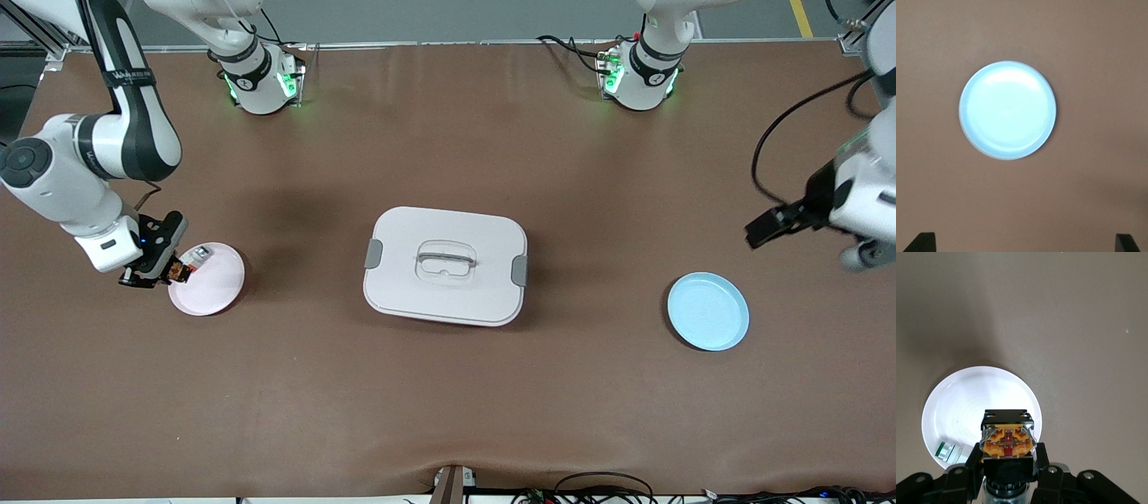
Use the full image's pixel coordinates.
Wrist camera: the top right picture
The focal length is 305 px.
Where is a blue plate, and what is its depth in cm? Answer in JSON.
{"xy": [1007, 110], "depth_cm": 58.7}
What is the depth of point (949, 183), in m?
0.62
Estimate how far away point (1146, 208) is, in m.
0.59
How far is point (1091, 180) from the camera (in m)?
0.60
